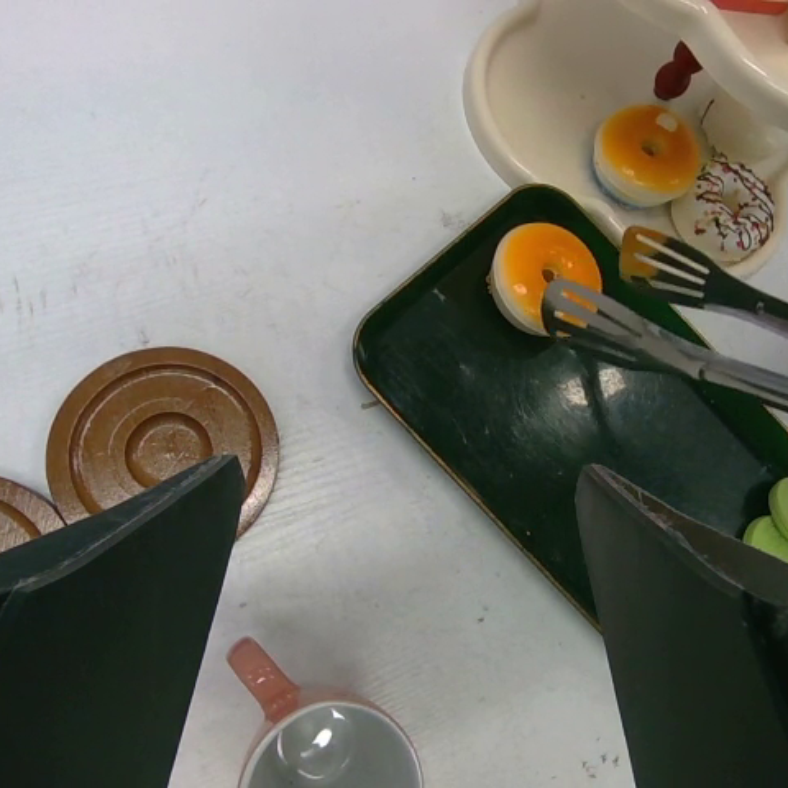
Is the pink cup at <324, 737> located left or right of the gripper in the camera view?
Answer:
left
If the dark green tray at <509, 409> were slid to the pink cup, which way would it move in the image, down or up?
Answer:
down
To land on the dark green tray at <509, 409>, should the white sprinkled donut move up or down on screen?
Answer:
down
Which way — left or right — should the gripper slide to avoid the dark green tray at <509, 409>?
Answer:
left
which direction does the dark green tray at <509, 409> need to be dragged to reach the white sprinkled donut, right or left?
Answer:
right
